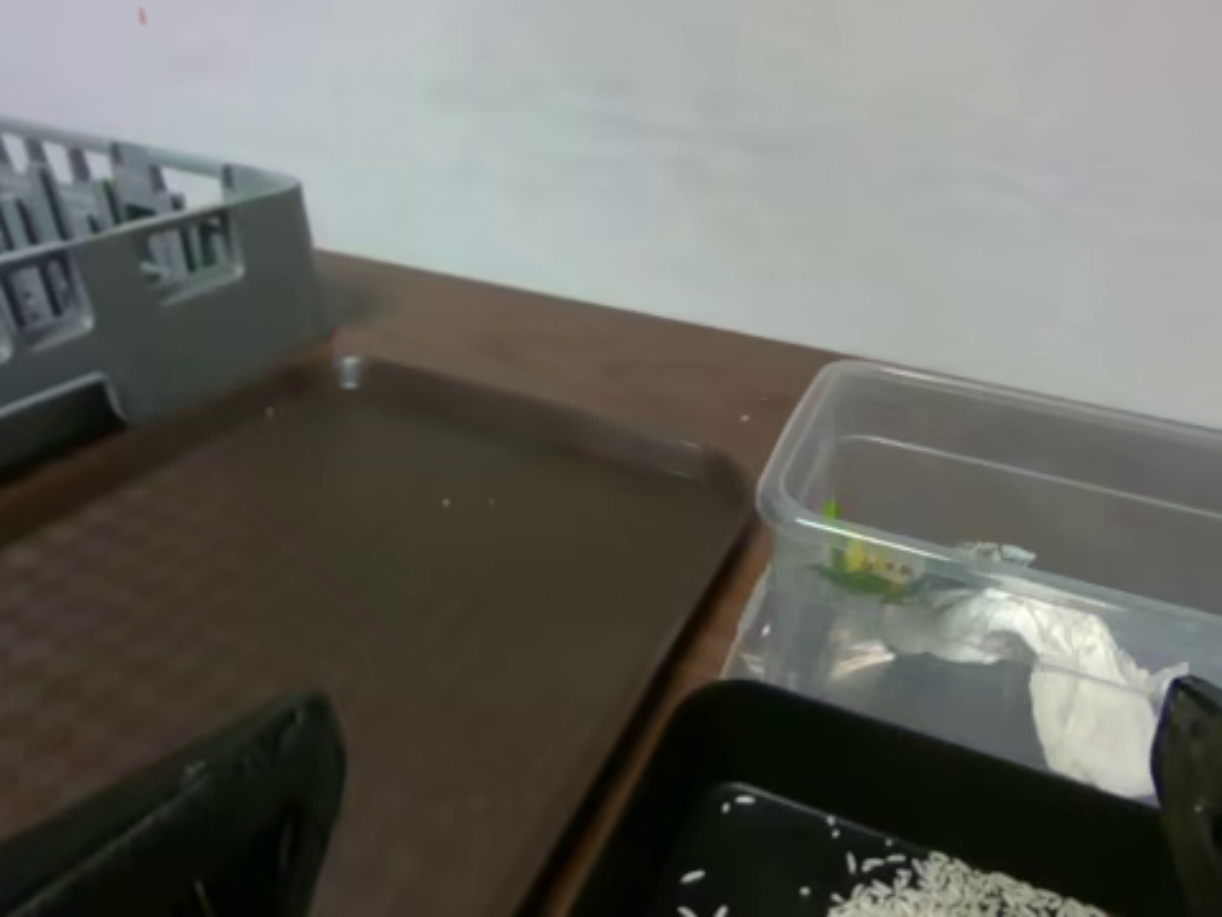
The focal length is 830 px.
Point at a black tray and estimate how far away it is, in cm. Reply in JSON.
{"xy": [757, 742], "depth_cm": 27.8}
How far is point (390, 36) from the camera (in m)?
0.603
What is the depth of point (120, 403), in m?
0.436
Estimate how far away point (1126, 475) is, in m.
0.342
